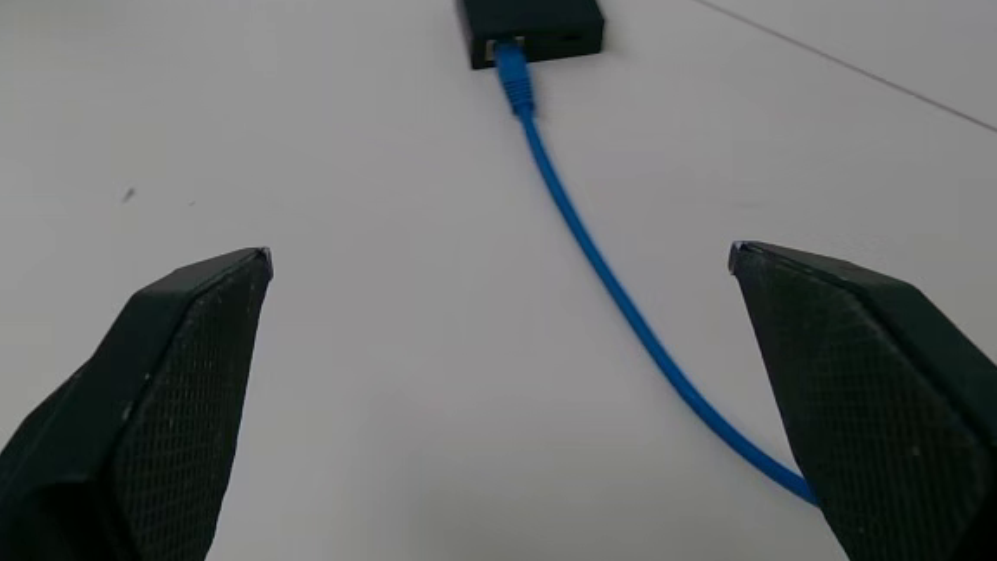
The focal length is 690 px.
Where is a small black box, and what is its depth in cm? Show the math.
Position in the image: (537, 2)
Edge pixels: (461, 20), (596, 2)
Apparent size = sqrt((596 - 461)^2 + (20 - 2)^2) = 136 px
Real size ≈ 5.5 cm
Depth = focal length * real size / apparent size = 690 * 5.5 / 136 = 27.9 cm
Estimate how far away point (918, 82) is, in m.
0.265
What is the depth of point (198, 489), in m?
0.073
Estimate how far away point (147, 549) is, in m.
0.062
